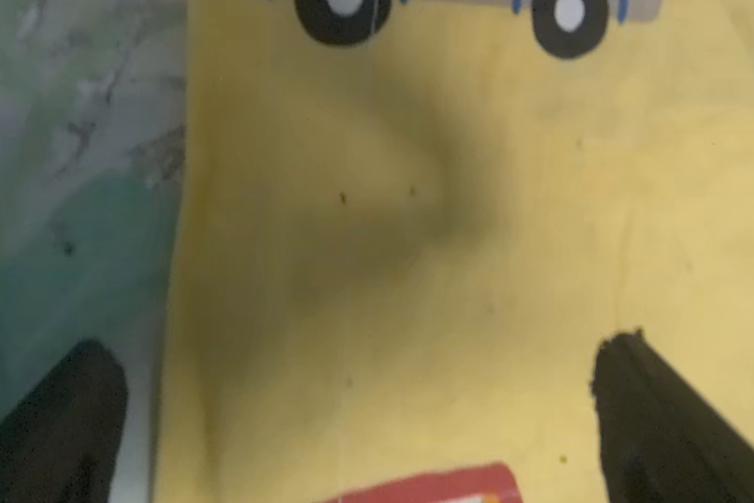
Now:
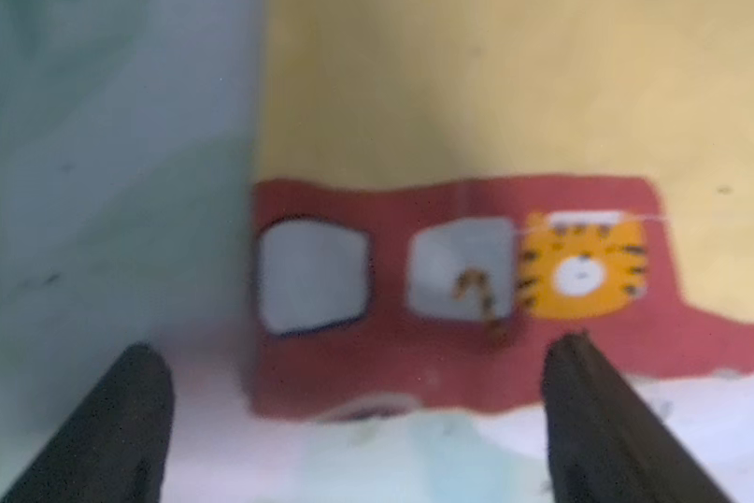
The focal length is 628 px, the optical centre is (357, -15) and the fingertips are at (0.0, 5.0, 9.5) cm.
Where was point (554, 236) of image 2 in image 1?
out of view
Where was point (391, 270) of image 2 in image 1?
out of view
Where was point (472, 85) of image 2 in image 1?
[345, 412]
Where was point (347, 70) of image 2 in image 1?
[238, 423]
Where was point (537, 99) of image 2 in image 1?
[403, 414]
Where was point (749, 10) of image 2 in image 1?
[570, 309]
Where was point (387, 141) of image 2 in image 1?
[274, 474]
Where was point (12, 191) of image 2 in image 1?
out of view
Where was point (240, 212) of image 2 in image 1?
out of view
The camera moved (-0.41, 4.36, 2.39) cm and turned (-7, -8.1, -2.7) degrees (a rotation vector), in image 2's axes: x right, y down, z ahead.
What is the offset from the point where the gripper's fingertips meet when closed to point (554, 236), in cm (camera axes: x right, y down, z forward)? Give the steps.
Match in image 1: out of view, so can't triangulate
Depth ~ 9.9 cm
Right of the camera ~ 3.1 cm
Down from the camera ~ 3.7 cm
From the fingertips = (right, down, depth) - fingertips = (3.1, 3.7, 9.9) - (0.0, 5.0, 9.5) = (3.1, -1.3, 0.4) cm
Between the fingers? maybe
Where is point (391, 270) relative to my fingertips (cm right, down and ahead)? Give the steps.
Match in image 1: out of view, so can't triangulate
Depth ~ 9.5 cm
Right of the camera ~ 0.5 cm
Down from the camera ~ 4.0 cm
From the fingertips = (right, down, depth) - fingertips = (0.5, 4.0, 9.5) - (0.0, 5.0, 9.5) = (0.5, -1.0, 0.0) cm
Between the fingers? yes
